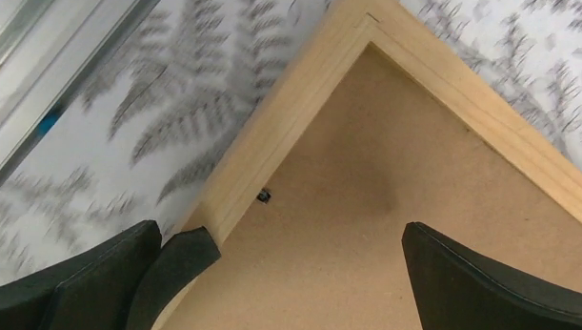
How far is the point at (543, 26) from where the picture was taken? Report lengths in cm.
Roughly 17.2 centimeters from the viewpoint.

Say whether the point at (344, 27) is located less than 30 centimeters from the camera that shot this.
Yes.

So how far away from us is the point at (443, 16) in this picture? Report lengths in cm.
Roughly 16.4 centimeters.

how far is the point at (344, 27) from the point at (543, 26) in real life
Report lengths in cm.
Best guess: 10.0 centimeters.

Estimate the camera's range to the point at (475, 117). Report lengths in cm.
Depth: 14.3 centimeters.

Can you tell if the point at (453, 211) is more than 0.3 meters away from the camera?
No.

